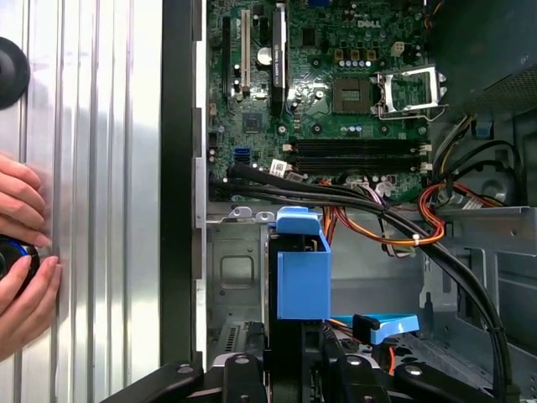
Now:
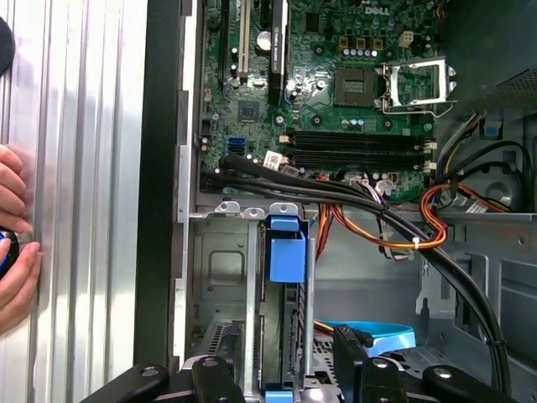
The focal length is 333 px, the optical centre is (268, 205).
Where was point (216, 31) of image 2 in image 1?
[218, 49]
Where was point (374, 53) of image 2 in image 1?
[368, 63]
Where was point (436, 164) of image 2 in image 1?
[432, 165]
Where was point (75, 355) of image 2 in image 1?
[94, 362]
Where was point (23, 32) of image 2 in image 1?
[37, 58]
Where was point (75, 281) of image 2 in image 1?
[92, 291]
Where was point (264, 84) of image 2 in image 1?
[266, 96]
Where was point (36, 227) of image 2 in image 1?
[54, 242]
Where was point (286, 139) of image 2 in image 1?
[289, 148]
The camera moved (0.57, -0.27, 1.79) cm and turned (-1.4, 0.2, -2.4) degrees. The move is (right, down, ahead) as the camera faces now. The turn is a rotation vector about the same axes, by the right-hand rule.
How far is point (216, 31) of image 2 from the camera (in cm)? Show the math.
Same point in image 1: (218, 49)
Lens distortion: small
With the camera's turn undone = (218, 49) rotated by (1.4, -0.2, 2.4) degrees = (223, 37)
Parallax in x = 223 − 216 = 7 px, too small to triangulate
Depth by eye ≈ 34.2 cm
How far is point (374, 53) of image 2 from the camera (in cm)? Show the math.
Same point in image 1: (368, 63)
Lens distortion: small
With the camera's turn undone = (368, 63) rotated by (1.4, -0.2, 2.4) degrees = (374, 58)
Parallax in y = 58 − 53 = 5 px, too small to triangulate
Depth by eye ≈ 34.5 cm
